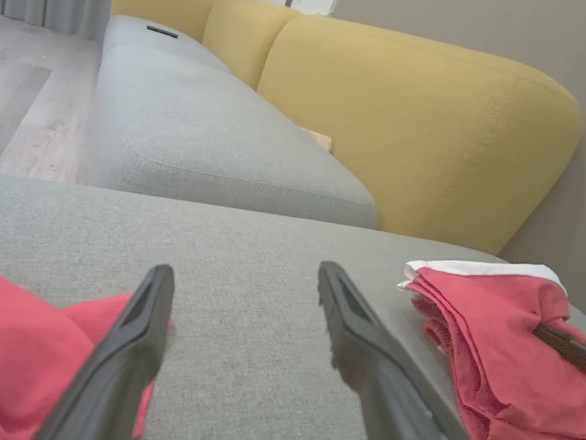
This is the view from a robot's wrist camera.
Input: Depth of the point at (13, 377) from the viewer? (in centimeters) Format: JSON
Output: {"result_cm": 12.2}
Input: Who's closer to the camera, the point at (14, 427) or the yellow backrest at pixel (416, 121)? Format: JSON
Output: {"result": "point at (14, 427)"}
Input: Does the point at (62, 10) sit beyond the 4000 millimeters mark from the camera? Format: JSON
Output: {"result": false}
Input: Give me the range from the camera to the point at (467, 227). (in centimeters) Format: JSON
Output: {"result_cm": 84.1}
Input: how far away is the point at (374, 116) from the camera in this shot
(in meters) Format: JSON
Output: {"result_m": 0.969}
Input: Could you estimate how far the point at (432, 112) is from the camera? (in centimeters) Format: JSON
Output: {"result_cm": 82.4}
